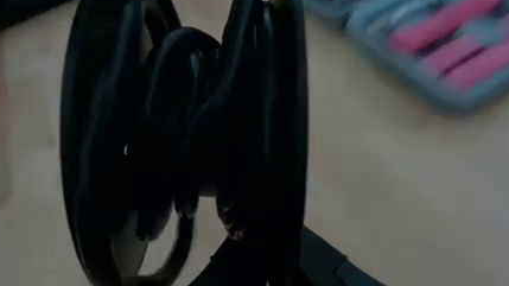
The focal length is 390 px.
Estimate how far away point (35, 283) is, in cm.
26.1
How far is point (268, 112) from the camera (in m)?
0.075
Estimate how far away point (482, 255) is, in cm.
21.4
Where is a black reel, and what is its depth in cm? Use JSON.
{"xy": [184, 102], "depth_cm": 8.7}
